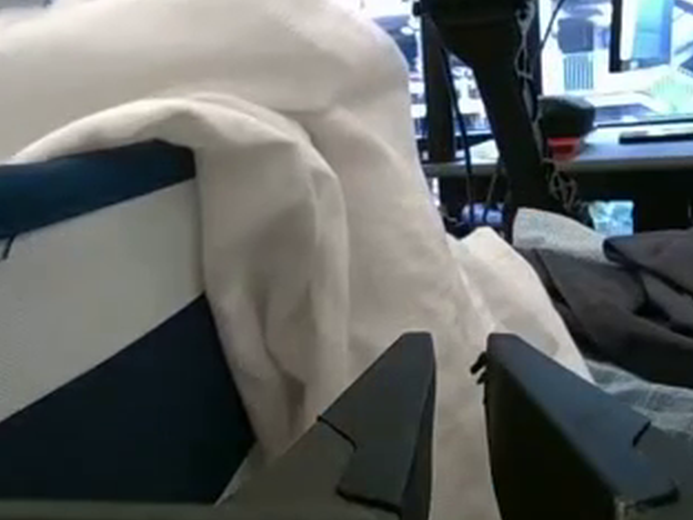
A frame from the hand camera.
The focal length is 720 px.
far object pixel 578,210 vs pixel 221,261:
pixel 578,210
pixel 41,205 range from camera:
10 cm
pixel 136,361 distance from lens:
13 cm
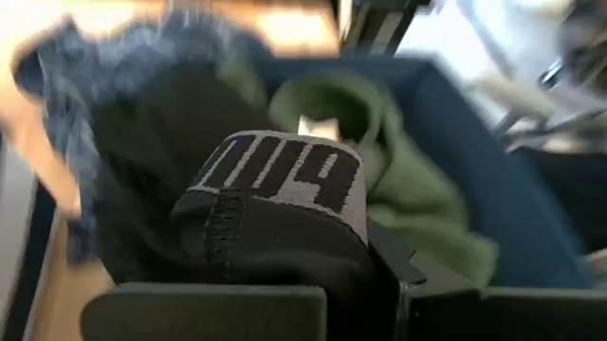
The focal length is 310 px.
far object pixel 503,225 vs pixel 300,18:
pixel 300,18
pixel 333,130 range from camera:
31 cm
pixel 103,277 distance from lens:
38 cm
